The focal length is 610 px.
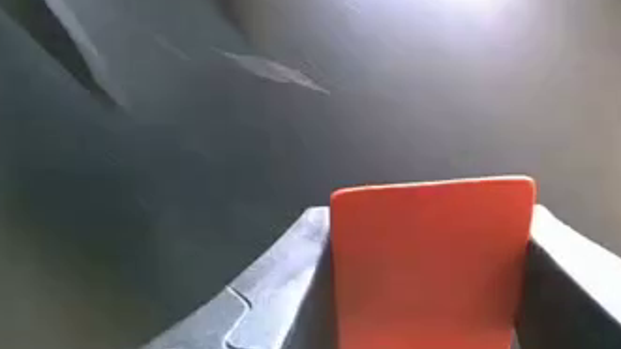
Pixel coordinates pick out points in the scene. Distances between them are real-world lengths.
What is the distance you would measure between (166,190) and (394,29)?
138mm

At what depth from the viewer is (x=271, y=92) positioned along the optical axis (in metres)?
0.262

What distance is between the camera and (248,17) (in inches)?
11.09

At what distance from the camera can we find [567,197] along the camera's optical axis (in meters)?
0.262

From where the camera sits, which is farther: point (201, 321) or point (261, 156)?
point (261, 156)

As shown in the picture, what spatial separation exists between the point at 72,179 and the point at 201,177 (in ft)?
0.147

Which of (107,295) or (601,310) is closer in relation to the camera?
(601,310)

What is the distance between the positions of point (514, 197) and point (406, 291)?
0.022 meters

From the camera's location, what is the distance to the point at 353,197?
0.296 ft

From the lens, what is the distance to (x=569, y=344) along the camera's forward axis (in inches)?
3.01

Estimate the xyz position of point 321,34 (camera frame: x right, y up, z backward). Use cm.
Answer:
(0.6, 6.6, -28.4)

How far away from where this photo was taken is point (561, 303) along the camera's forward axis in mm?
77

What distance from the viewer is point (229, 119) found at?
25.2 centimetres

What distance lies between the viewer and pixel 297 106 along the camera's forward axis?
26.1 cm

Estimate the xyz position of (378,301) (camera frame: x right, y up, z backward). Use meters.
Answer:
(0.011, -0.020, -0.096)

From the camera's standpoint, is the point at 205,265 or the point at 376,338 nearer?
the point at 376,338

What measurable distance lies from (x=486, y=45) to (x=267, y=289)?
0.258 meters

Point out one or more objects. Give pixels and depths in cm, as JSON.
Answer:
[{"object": "small red block", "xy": [430, 267], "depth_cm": 9.2}]
